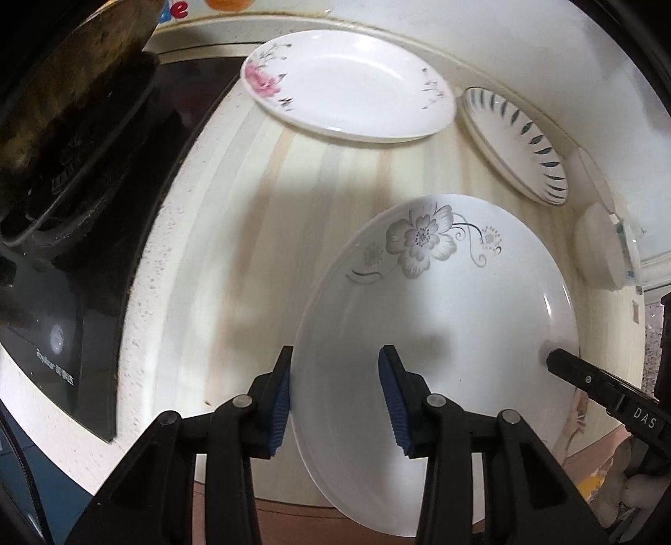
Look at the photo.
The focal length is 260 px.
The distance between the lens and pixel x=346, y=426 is 104 millimeters.
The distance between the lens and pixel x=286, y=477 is 144 millimeters.
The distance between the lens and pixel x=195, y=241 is 168 millimeters.
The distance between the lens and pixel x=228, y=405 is 70 millimeters.
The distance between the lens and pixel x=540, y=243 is 136 millimeters.
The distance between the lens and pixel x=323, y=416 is 97 millimeters.
